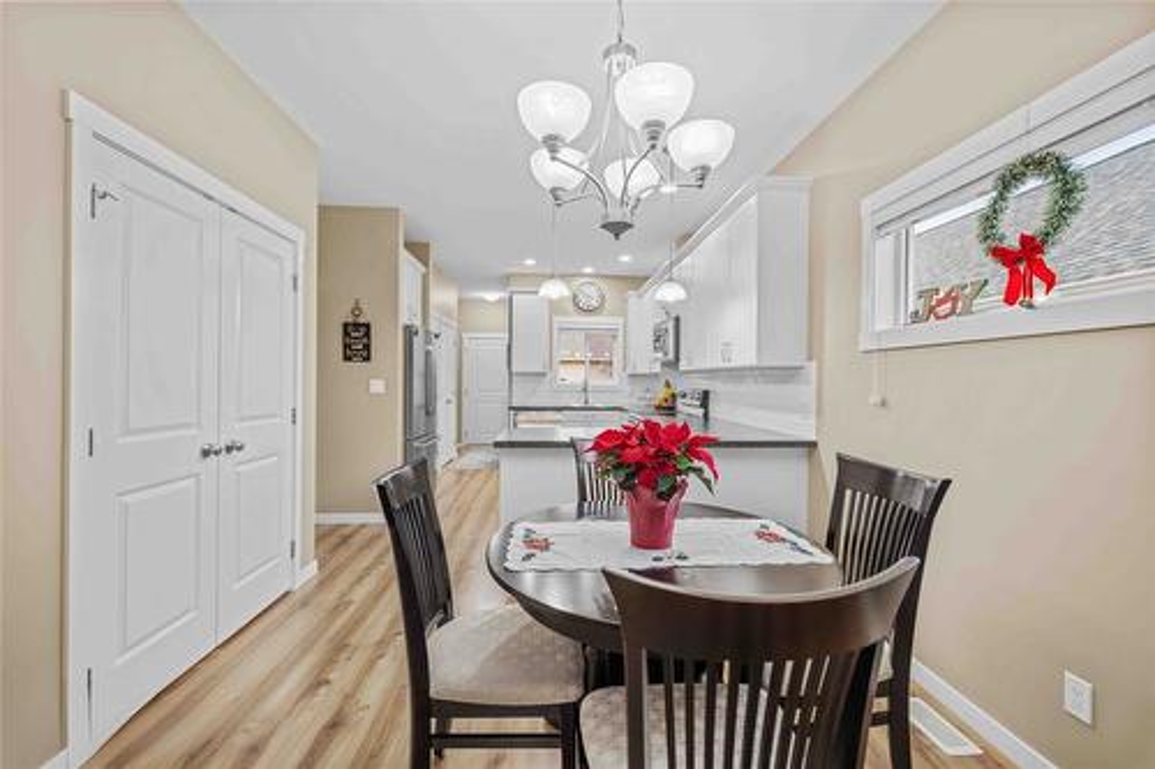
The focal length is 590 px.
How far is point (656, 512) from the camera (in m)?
1.646
